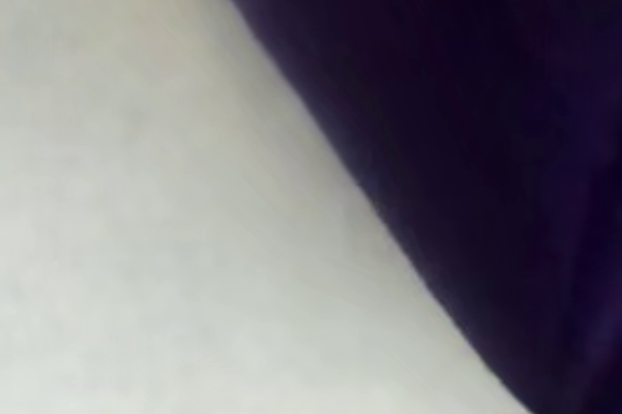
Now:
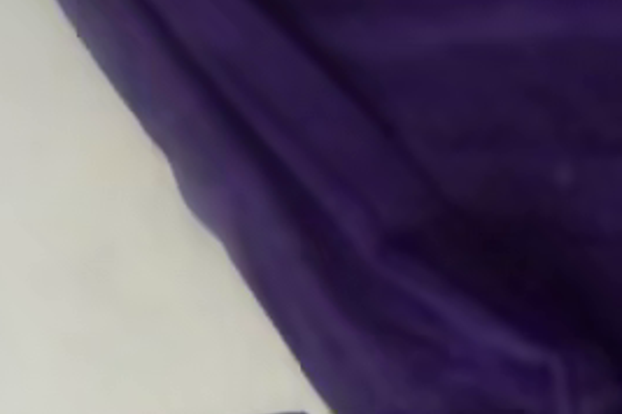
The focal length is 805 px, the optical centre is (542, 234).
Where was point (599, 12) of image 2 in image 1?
out of view
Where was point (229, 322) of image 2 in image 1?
out of view
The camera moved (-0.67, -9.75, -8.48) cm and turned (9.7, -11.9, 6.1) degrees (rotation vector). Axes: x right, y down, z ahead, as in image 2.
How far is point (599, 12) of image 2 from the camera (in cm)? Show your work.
Same point in image 1: out of view, so can't triangulate
Estimated depth ≈ 26.5 cm
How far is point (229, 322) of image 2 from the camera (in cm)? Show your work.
Same point in image 1: out of view, so can't triangulate
Estimated depth ≈ 22.1 cm
